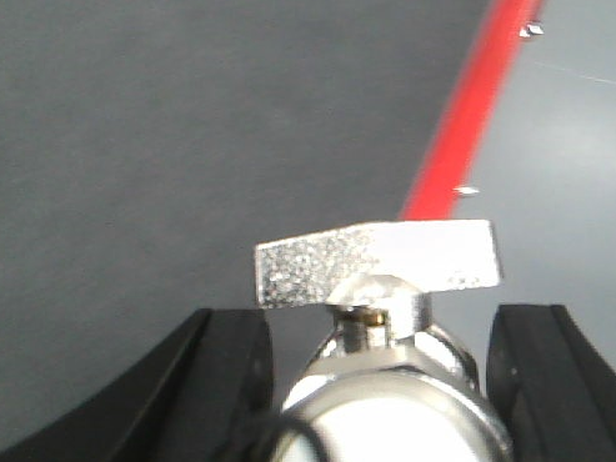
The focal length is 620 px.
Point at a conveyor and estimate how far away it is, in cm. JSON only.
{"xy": [174, 88], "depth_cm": 52.8}
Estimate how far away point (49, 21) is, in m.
0.554
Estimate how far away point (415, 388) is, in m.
0.095
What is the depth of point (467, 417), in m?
0.092
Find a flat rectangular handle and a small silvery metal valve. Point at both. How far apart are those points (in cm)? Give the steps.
Flat rectangular handle: at (379, 261), depth ≈ 13.8 cm
Small silvery metal valve: at (384, 387), depth ≈ 9.5 cm
Offset across the image ≈ 1.3 cm
Depth offset = 13.8 - 9.5 = 4.3 cm
Distance = √(offset across the image² + depth offset²) = √(1.3² + 4.3²) = 4.5 cm
